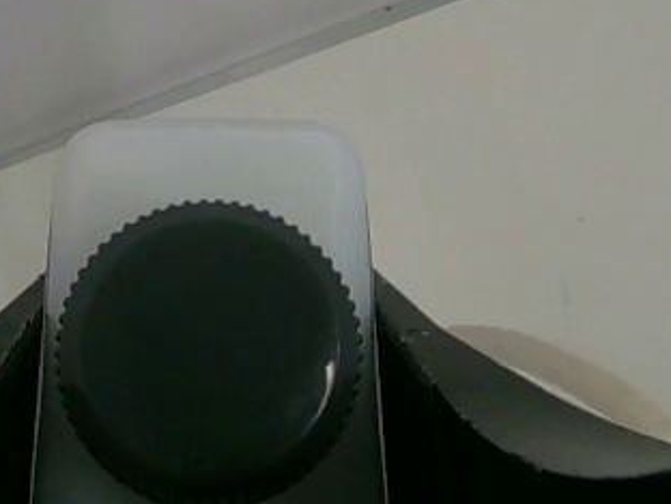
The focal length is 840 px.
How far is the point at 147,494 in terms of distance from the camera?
88 millimetres

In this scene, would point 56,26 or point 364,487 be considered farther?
point 56,26

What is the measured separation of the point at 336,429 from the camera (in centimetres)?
9.1

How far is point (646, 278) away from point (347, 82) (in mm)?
208

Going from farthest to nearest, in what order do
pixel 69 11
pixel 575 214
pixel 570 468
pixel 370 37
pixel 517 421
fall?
pixel 370 37 > pixel 575 214 > pixel 69 11 > pixel 517 421 > pixel 570 468

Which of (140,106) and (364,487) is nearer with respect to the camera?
(364,487)

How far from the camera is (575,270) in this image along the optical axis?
1.622 ft

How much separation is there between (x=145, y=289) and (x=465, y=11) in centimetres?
51.5

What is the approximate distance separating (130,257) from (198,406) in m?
0.018

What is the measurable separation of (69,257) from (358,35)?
0.471m

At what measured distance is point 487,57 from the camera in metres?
0.551

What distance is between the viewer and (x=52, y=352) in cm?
10.8

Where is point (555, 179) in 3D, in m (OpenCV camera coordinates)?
(0.129, -0.044, 0.517)

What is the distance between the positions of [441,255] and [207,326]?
1.343 ft

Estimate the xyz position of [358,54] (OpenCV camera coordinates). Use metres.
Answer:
(0.014, -0.128, 0.545)

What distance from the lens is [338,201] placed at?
0.375ft

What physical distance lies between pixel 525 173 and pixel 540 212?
0.026 metres

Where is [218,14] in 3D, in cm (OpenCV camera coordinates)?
(-7.1, -14.4, 49.5)

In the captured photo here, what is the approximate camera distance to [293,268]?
0.092 m

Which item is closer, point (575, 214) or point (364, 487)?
point (364, 487)

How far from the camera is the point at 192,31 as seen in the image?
496 millimetres

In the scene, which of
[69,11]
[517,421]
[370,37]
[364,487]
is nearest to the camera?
[517,421]

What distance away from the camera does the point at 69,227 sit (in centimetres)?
10.8
